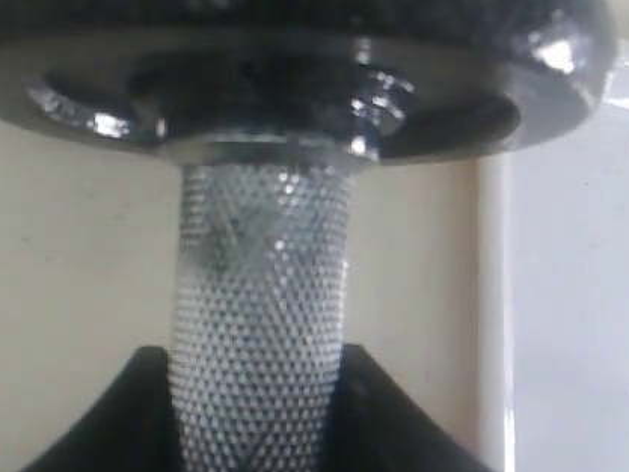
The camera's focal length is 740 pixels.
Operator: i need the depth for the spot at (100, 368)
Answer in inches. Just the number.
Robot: 7
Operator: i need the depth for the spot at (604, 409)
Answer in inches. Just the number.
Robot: 8
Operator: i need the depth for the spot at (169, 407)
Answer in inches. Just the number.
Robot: 4
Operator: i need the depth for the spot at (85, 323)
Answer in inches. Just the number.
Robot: 7
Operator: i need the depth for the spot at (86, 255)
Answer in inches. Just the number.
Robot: 7
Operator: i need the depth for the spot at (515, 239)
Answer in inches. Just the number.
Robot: 8
